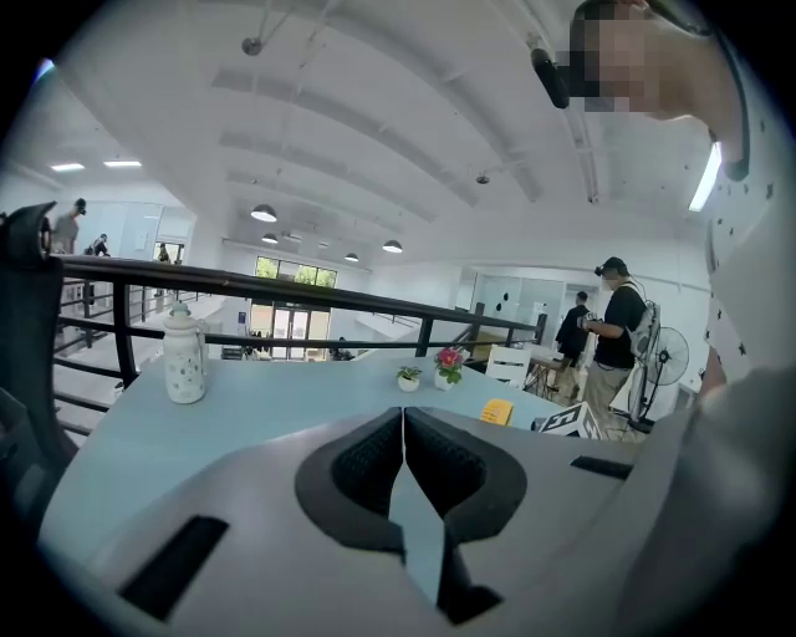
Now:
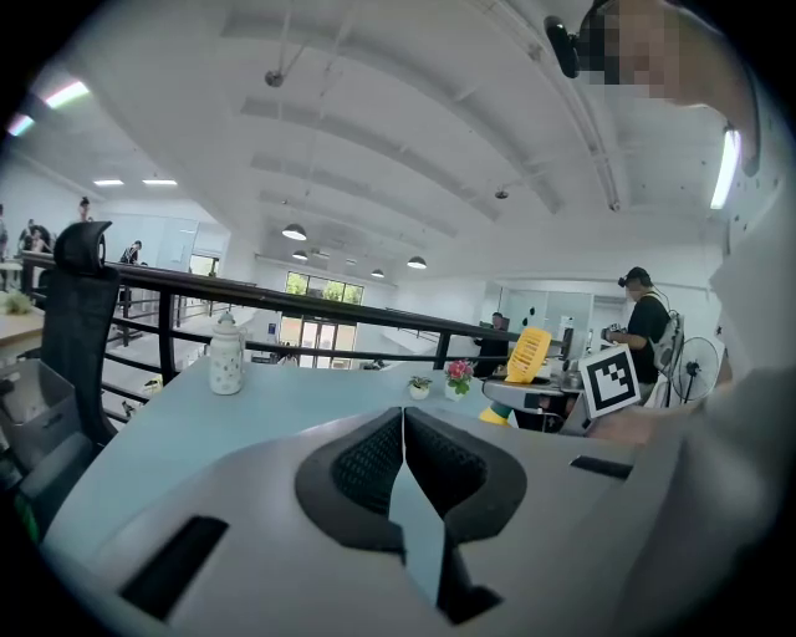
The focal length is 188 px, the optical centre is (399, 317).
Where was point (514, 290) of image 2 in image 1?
[488, 276]
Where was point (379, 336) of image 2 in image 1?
[354, 322]
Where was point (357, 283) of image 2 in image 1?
[330, 267]
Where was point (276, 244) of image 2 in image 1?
[245, 227]
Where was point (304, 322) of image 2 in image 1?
[275, 310]
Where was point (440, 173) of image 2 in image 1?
[421, 155]
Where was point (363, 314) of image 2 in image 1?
[339, 298]
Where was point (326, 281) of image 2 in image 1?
[297, 266]
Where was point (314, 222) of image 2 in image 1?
[285, 203]
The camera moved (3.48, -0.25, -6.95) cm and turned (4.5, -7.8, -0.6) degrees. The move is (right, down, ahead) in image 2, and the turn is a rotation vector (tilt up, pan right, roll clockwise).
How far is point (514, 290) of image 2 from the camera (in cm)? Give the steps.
Match in image 1: (488, 276)
Lens distortion: too large to triangulate
Estimated depth ≈ 520.8 cm
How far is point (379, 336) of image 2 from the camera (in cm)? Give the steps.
Match in image 1: (354, 322)
Lens distortion: small
Without the rotation = (354, 322) rotated by (-4.5, 7.8, 0.6) degrees = (380, 336)
Parallax in x = 380 − 379 = 1 px, too small to triangulate
Estimated depth ≈ 724.2 cm
